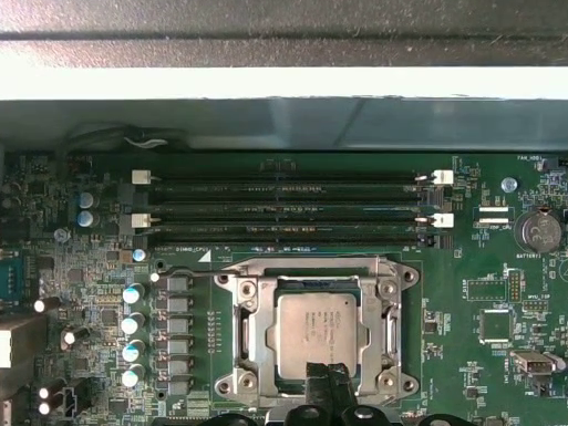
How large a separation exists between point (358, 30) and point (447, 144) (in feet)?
0.465

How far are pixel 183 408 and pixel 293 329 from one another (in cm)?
7.1

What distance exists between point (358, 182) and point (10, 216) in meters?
0.173

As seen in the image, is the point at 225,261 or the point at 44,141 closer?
the point at 44,141

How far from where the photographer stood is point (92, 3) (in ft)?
0.237

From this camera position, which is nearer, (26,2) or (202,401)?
(26,2)

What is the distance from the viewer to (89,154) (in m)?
0.224

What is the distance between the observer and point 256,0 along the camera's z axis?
71 millimetres

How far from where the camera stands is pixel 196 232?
223 mm

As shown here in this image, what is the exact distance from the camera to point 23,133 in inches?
7.05

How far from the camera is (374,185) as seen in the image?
0.719ft

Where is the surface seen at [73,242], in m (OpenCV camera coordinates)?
(-0.107, 0.015, 0.226)

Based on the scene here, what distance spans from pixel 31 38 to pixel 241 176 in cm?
15.0

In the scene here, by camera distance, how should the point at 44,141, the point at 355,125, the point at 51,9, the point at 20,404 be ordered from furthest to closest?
the point at 20,404, the point at 44,141, the point at 355,125, the point at 51,9

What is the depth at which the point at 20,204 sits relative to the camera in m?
0.226

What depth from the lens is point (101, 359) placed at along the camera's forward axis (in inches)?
8.90

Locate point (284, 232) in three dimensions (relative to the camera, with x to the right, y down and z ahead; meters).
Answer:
(0.000, 0.010, 0.221)

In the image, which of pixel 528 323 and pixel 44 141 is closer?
pixel 44 141

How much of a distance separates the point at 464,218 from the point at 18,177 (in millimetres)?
229

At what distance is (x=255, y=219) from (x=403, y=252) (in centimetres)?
7.7

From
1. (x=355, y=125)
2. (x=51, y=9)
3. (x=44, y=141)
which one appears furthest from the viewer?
(x=44, y=141)

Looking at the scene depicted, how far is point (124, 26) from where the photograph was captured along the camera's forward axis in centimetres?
7.3

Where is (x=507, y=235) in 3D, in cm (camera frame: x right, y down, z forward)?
(11.5, 1.1, 22.0)
